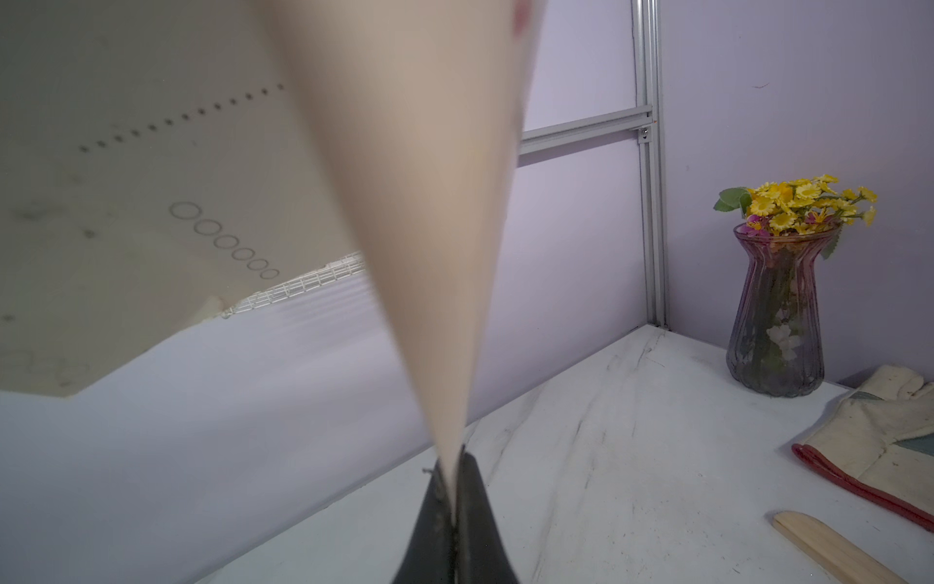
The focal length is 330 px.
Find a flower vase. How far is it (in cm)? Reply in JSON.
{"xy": [773, 354], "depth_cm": 43.7}
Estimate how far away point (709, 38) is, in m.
0.500
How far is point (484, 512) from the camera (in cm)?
7.2
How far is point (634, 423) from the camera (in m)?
0.465
